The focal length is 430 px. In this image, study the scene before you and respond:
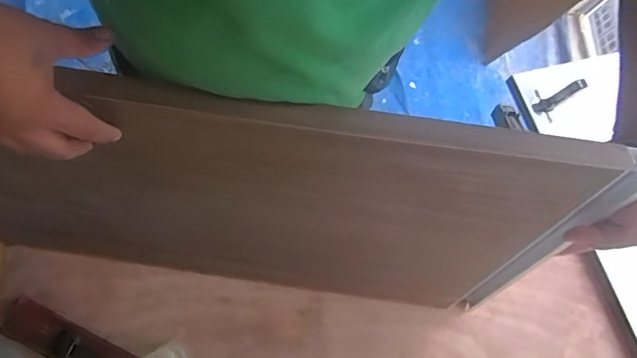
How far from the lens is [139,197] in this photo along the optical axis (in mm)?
458

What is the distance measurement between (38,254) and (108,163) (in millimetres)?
288

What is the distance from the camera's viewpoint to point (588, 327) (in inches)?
27.12

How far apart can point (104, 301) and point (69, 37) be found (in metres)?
0.42

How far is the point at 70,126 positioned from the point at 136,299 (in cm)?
36.1

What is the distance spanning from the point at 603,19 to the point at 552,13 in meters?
0.31

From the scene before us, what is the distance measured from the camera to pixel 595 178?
41.4 centimetres

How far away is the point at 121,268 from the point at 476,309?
523 mm

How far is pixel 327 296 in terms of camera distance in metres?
0.64

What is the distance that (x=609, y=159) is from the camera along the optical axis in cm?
38.2

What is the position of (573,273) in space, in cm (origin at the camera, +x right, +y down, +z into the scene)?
(37.1, 14.1, 71.0)

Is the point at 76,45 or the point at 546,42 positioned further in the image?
the point at 546,42

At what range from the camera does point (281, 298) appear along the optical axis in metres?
0.63

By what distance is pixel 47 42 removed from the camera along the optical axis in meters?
0.27

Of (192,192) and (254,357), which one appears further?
(254,357)

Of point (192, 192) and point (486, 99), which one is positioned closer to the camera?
point (192, 192)

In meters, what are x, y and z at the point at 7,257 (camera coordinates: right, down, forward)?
(-0.464, 0.119, 0.575)

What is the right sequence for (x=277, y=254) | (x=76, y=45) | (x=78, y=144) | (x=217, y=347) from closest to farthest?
(x=76, y=45) < (x=78, y=144) < (x=277, y=254) < (x=217, y=347)

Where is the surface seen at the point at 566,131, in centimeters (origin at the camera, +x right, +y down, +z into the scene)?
(37.8, -7.5, 73.5)

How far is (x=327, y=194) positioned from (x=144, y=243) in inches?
9.42

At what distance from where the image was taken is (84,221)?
0.47m

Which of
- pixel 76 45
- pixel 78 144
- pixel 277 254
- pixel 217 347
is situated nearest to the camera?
pixel 76 45

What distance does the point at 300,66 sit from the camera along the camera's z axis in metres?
0.29
